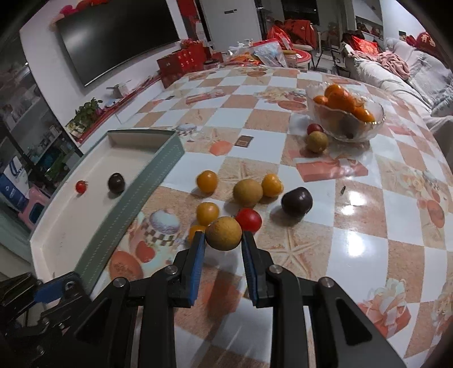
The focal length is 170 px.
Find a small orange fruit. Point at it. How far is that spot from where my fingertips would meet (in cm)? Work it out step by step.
Where the fingertips would meet: pixel (223, 241), depth: about 12.9 cm
Small orange fruit: pixel (206, 180), depth: about 17.1 cm
Forward = object depth - fingertip depth = 17.1 - 12.9 = 4.2 cm
Right of the fingertips: about -1.6 cm
Down from the fingertips: about -4.9 cm
Straight-line distance = sqrt(forward^2 + right^2 + down^2) = sqrt(4.2^2 + (-1.6)^2 + (-4.9)^2) = 6.6 cm
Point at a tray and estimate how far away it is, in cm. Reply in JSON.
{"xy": [79, 230], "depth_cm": 18.3}
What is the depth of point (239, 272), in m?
0.129
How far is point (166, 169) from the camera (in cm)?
21.1
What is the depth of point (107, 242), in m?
0.148
